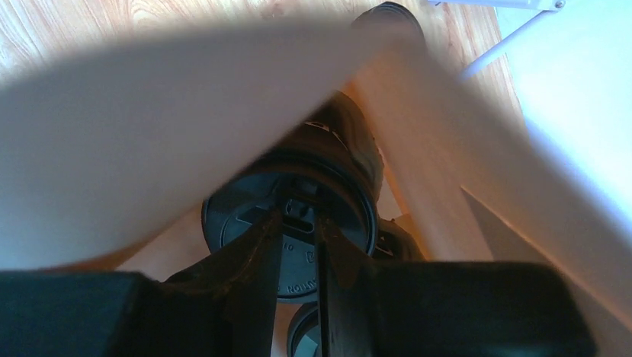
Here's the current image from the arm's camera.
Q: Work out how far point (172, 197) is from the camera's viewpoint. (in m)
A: About 0.248 meters
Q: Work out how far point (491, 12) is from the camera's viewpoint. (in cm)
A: About 53.9 centimeters
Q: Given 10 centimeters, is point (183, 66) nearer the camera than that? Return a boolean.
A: False
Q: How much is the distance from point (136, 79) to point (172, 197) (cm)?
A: About 9.1 centimeters
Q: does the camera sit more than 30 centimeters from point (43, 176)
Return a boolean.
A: False
